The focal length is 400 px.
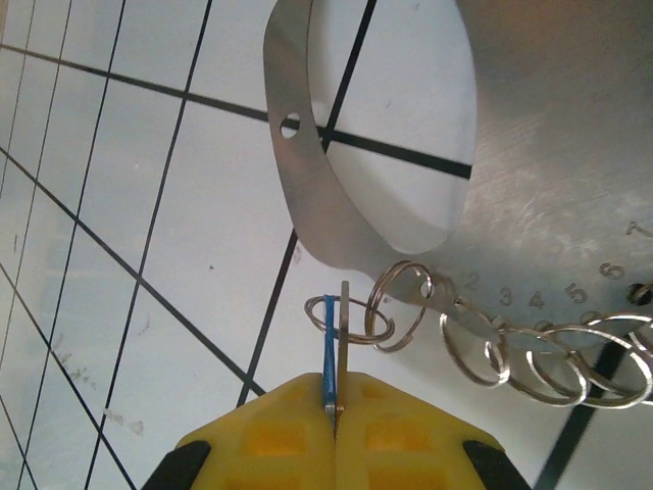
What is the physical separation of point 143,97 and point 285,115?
0.396ft

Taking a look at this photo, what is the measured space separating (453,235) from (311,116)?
7.1 cm

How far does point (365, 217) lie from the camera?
130 mm

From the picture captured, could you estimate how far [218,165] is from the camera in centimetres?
18.1

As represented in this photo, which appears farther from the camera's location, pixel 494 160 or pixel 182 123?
pixel 182 123

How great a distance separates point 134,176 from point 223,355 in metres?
0.125

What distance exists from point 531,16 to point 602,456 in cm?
10.6

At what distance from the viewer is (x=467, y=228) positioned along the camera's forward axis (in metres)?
0.109

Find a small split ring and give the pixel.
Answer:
(350, 316)

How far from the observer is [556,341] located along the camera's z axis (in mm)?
92

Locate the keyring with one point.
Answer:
(369, 320)

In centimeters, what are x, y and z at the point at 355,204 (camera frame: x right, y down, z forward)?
(1.0, -1.5, 13.3)

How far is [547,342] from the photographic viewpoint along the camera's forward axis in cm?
9.4

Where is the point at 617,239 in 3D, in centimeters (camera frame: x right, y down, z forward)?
(6.5, -0.2, 8.8)

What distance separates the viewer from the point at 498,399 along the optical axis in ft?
0.335

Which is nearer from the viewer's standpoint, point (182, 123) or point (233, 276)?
point (233, 276)

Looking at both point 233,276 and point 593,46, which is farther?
point 233,276

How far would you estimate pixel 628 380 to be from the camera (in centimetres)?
8.6

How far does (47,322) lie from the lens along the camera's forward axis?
30.4 centimetres
